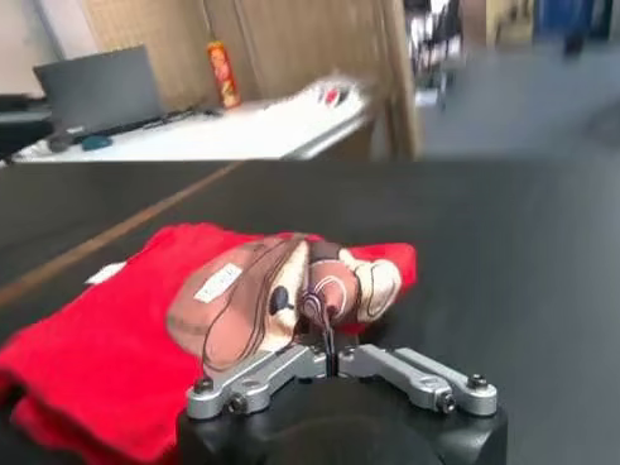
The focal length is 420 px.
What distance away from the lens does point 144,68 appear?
143.6 cm

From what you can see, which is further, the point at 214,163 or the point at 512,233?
the point at 214,163

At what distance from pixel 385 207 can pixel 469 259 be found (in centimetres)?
10.0

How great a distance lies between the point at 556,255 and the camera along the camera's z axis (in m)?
0.231

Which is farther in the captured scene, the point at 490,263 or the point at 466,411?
the point at 490,263

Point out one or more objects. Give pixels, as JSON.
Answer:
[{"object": "white tag", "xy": [222, 281]}, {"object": "T-shirt", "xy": [104, 348]}]

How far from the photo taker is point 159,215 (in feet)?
1.744

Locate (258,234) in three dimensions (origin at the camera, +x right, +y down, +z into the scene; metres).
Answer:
(-0.049, 0.002, 0.390)

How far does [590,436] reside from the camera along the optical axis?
0.507 ft

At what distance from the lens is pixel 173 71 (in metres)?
1.794

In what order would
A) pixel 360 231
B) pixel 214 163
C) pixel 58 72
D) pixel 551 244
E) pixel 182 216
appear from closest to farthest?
pixel 551 244, pixel 360 231, pixel 182 216, pixel 214 163, pixel 58 72

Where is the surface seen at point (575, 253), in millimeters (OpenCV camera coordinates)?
(146, 11, 227)

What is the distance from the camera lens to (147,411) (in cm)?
22.1

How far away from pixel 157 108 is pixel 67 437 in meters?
1.467

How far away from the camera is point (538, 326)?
199 mm

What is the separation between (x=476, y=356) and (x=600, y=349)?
0.167 ft

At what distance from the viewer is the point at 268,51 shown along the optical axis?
4.662 ft

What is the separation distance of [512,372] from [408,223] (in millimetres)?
143
